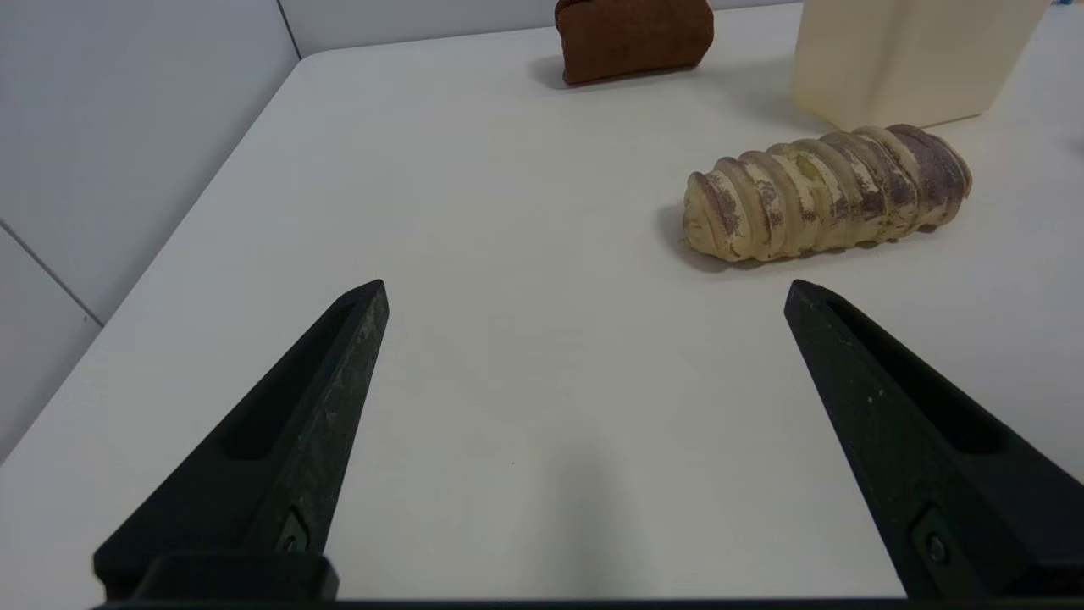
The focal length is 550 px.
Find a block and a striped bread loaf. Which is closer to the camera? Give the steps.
Block: at (633, 38), depth: about 44.2 cm
Striped bread loaf: at (826, 193), depth: about 26.9 cm
Comparison: 26.9 < 44.2
Closer: striped bread loaf
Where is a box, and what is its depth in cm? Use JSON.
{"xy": [910, 58], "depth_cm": 32.4}
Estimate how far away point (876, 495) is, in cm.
9.0
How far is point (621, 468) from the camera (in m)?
0.211
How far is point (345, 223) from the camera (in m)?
0.354
